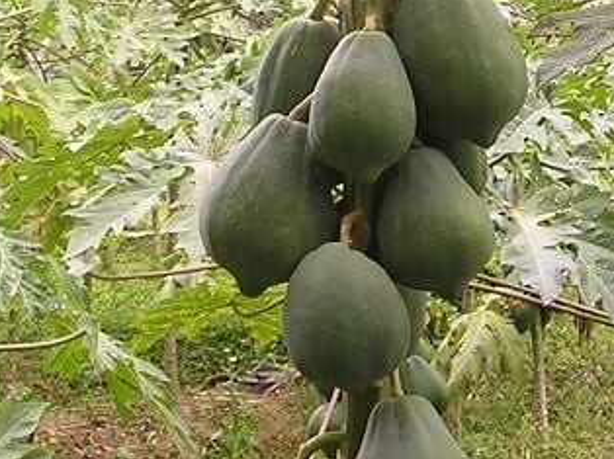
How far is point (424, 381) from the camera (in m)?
1.42
